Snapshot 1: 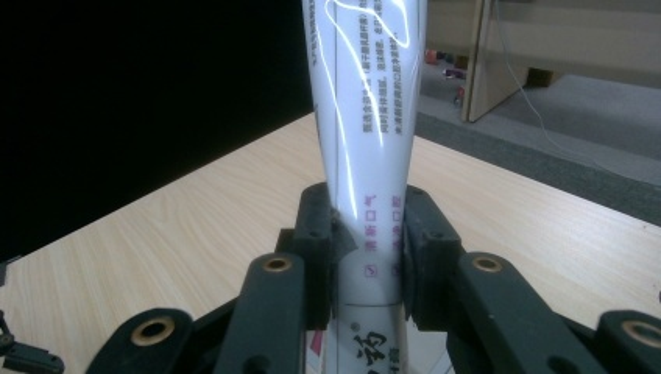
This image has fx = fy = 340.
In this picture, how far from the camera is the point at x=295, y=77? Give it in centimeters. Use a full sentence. The camera sees the point at x=295, y=77 at a depth of 61.2 cm.
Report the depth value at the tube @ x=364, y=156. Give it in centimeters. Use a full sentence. The distance from the camera to the tube @ x=364, y=156 is 8.5 cm.
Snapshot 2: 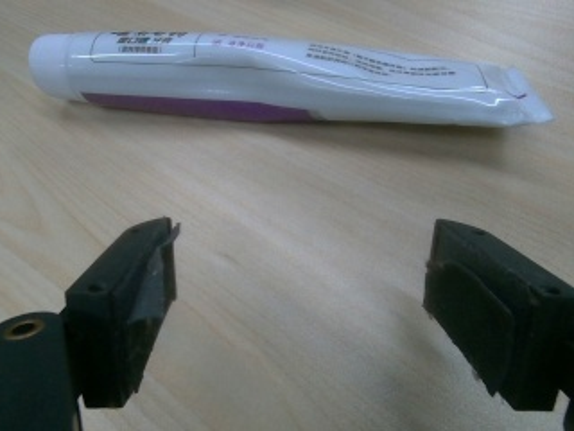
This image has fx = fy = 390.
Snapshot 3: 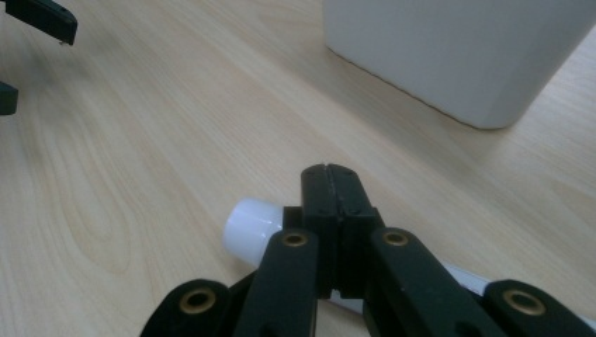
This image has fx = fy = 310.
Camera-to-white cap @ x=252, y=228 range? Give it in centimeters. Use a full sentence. From the look of it, the white cap @ x=252, y=228 is 12.5 cm from the camera.
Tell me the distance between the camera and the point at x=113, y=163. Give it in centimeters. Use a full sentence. Seen from the camera, the point at x=113, y=163 lies at a depth of 18.6 cm.
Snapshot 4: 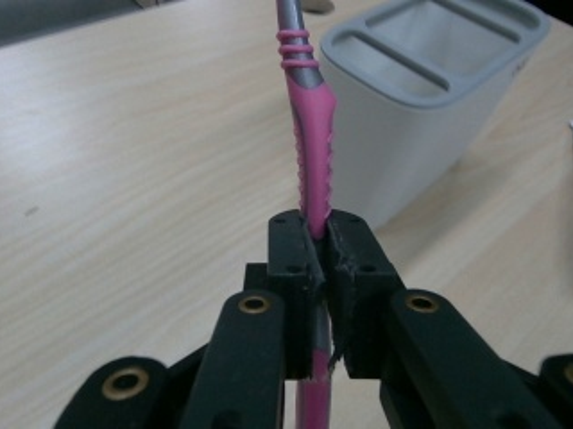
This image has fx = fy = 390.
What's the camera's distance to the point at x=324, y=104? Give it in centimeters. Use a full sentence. The distance between the camera and the point at x=324, y=104 comes out to 9.1 cm.
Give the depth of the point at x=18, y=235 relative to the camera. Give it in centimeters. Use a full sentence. The range from the camera to the point at x=18, y=235 is 24.2 cm.
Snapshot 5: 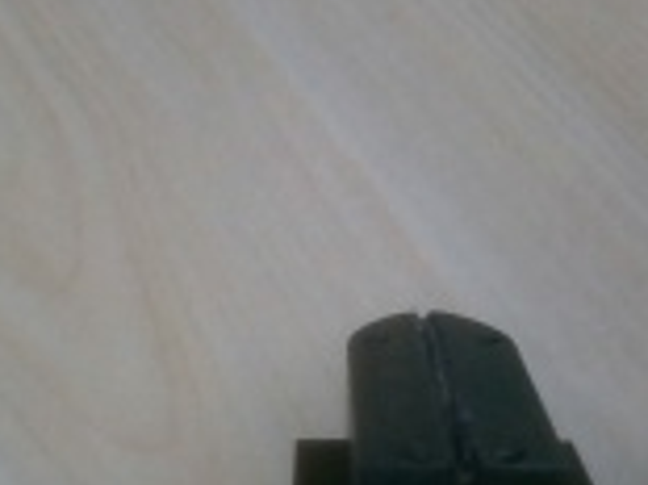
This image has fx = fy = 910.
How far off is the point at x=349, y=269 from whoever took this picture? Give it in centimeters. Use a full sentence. The point at x=349, y=269 has a depth from the camera of 13.9 cm.
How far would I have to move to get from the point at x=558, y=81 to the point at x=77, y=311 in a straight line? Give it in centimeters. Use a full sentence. Going straight from the point at x=558, y=81 to the point at x=77, y=311 covers 8.6 cm.
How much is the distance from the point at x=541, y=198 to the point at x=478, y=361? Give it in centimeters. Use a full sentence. The segment joining the point at x=541, y=198 and the point at x=478, y=361 has a length of 5.6 cm.
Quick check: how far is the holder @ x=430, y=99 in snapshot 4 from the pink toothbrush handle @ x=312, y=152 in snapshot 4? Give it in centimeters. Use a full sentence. The distance of the holder @ x=430, y=99 in snapshot 4 from the pink toothbrush handle @ x=312, y=152 in snapshot 4 is about 11.1 cm.
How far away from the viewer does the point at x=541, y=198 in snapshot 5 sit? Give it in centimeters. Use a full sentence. The camera depth at the point at x=541, y=198 in snapshot 5 is 14.3 cm.
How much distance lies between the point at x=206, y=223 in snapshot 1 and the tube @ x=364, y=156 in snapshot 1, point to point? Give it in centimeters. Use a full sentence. distance from the point at x=206, y=223 in snapshot 1 to the tube @ x=364, y=156 in snapshot 1 is roughly 38.0 cm
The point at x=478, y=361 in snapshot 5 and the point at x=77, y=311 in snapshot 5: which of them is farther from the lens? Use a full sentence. Between the point at x=478, y=361 in snapshot 5 and the point at x=77, y=311 in snapshot 5, the one lying at greater depth is the point at x=77, y=311 in snapshot 5.
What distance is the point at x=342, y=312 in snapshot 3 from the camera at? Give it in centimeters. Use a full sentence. The distance from the camera to the point at x=342, y=312 in snapshot 3 is 13.1 cm.
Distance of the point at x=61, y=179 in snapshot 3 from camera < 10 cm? no
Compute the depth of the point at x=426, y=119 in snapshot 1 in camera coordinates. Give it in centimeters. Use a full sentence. The point at x=426, y=119 in snapshot 1 sits 188.8 cm from the camera.
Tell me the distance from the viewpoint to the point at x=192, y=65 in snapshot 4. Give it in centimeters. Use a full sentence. Looking through the camera, the point at x=192, y=65 in snapshot 4 is about 36.7 cm away.
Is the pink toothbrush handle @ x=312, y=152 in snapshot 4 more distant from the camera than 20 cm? no
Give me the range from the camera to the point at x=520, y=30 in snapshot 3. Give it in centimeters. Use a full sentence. Looking through the camera, the point at x=520, y=30 in snapshot 3 is about 12.8 cm away.
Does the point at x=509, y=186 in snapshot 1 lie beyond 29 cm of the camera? yes
